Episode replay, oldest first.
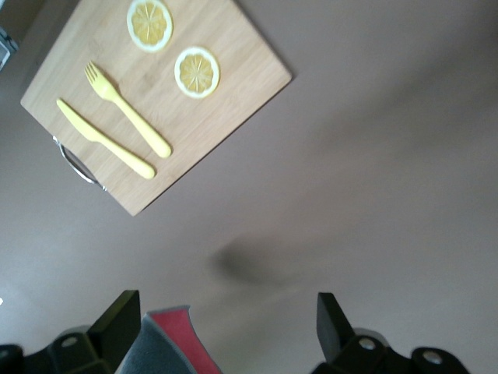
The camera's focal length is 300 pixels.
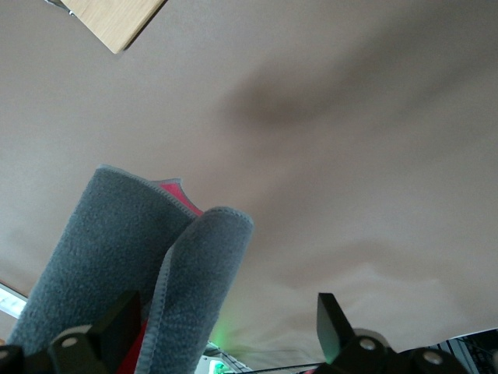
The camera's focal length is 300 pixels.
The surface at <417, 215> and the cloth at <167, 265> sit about 463 mm from each other.
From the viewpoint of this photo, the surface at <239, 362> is 873 mm away.
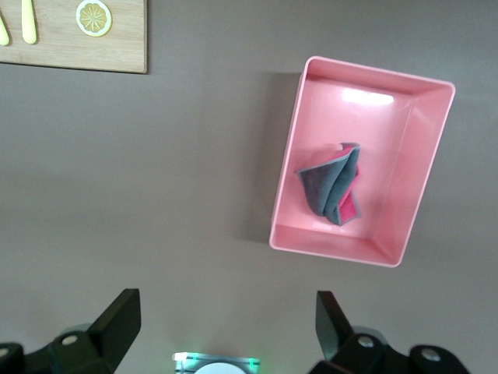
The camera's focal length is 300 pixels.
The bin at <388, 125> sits 579 mm from the camera.
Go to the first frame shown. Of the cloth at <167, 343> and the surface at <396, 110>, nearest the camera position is the cloth at <167, 343>.
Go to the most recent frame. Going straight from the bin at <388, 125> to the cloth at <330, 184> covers 175 mm.
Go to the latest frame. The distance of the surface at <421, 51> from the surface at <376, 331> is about 590 mm.
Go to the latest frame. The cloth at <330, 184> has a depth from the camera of 535 mm.
